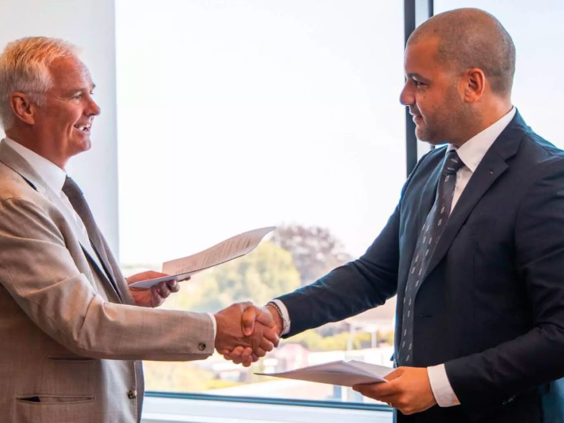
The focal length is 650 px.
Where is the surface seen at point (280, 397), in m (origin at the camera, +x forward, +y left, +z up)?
(3.00, 0.00, -0.86)

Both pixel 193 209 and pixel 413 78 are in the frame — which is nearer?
pixel 413 78

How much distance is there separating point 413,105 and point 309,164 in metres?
1.20

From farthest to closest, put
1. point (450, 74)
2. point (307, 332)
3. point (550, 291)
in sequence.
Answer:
point (307, 332) > point (450, 74) > point (550, 291)

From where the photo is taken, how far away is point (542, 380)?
56.0 inches

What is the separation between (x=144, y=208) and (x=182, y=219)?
0.73ft

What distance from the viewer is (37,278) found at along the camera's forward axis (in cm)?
151

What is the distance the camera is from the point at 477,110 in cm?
168

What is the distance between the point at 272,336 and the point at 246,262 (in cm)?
119

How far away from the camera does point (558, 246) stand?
4.62 feet

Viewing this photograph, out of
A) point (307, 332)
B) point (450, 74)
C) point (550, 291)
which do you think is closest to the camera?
point (550, 291)

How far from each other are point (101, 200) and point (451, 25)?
1.96 metres

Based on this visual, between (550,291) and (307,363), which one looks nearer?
(550,291)

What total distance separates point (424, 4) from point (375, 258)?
4.21 ft

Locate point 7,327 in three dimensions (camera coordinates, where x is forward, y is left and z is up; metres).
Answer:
(1.60, 0.68, -0.29)

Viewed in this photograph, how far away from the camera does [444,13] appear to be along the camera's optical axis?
69.0 inches

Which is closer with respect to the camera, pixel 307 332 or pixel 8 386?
pixel 8 386

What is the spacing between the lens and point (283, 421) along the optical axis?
2844mm

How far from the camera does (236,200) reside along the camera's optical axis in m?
3.13

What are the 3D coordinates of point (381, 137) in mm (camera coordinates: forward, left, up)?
(2872, -439, 327)

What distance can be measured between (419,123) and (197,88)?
165 cm

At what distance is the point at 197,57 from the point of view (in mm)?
3207

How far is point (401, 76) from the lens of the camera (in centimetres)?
284
